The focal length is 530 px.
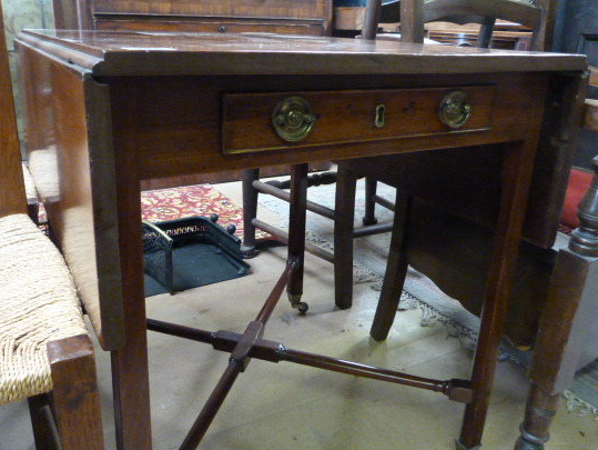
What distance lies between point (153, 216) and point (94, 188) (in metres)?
1.82

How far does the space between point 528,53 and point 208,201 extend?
192cm

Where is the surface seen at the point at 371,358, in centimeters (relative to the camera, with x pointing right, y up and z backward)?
(19, -35, -140)

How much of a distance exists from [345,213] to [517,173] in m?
0.70

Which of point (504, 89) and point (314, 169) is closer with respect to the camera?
point (504, 89)

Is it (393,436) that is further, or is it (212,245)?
(212,245)

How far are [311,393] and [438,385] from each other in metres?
0.35

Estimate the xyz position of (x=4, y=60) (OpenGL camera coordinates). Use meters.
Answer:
(-0.45, 0.25, -0.80)

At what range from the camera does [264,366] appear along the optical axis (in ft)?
4.50

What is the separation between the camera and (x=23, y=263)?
72cm

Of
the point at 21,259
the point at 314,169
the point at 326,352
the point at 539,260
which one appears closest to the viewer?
the point at 21,259

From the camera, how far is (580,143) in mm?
2015

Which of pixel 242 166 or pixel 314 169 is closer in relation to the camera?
pixel 242 166

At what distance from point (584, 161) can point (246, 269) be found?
52.9 inches

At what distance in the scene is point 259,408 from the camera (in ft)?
3.99

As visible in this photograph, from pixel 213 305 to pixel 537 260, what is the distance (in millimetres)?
968

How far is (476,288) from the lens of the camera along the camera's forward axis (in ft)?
3.83

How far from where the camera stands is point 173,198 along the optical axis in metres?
2.54

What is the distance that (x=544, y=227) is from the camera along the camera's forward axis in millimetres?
912

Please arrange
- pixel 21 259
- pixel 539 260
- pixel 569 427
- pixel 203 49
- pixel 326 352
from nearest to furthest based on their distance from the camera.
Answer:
pixel 203 49
pixel 21 259
pixel 539 260
pixel 569 427
pixel 326 352

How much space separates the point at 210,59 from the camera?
0.52 metres

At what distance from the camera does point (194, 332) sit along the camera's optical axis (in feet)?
3.80

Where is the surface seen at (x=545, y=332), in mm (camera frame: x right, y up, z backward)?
(429, -188, -934)
